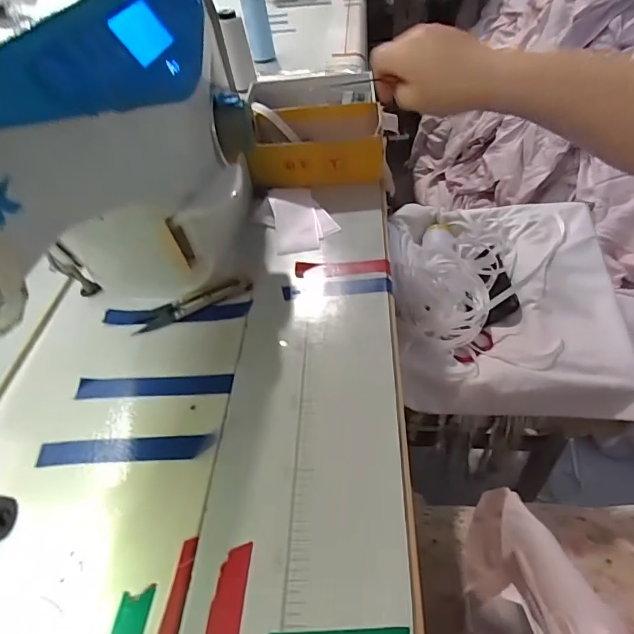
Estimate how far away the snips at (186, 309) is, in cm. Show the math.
Edges: (134, 332), (252, 286)
Real span ~ 10.9 cm
Apparent span = sqrt((252 - 134)**2 + (332 - 286)**2) = 127 px
Focal length ~ 440 px
Depth = focal length * real span / apparent span = 440 * 10.9 / 127 = 37.8 cm
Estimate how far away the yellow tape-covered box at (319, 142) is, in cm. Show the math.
Edges: (247, 154), (385, 154)
Real span ~ 16.4 cm
Apparent span = 385 - 247 = 138 px
Depth = focal length * real span / apparent span = 440 * 16.4 / 138 = 52.3 cm
